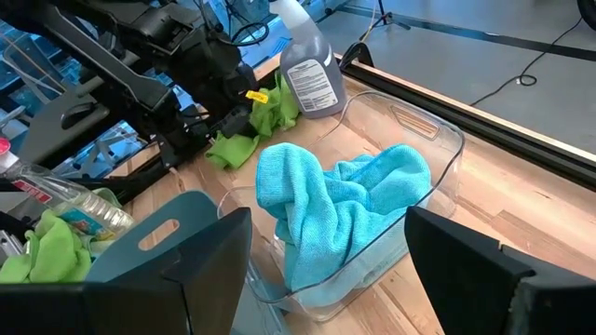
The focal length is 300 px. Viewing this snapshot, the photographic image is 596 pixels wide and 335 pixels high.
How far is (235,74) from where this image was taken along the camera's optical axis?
49.2 centimetres

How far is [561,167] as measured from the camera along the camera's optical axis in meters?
0.333

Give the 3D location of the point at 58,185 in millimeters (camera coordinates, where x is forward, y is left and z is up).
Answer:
(488, 402, -30)

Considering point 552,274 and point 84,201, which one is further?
point 84,201

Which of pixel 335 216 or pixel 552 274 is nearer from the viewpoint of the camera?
pixel 552 274

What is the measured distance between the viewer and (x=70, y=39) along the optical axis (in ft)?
1.671

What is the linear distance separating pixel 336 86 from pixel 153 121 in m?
0.375

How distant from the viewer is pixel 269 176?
0.337 m

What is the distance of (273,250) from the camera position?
42.3 cm

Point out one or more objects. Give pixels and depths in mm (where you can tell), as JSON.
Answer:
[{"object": "clear bin", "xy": [424, 135]}, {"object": "turquoise towel", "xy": [325, 209], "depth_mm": 314}]

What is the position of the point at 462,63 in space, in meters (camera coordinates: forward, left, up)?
(1.831, -0.968, 0.632)

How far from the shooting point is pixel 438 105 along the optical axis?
46.7cm

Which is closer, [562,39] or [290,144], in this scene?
[290,144]

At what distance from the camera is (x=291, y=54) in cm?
51.3

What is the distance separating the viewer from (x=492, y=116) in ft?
1.342

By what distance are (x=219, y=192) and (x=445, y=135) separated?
39.3 cm

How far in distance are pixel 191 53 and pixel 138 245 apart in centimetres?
27.8

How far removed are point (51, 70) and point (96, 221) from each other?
8.350 ft
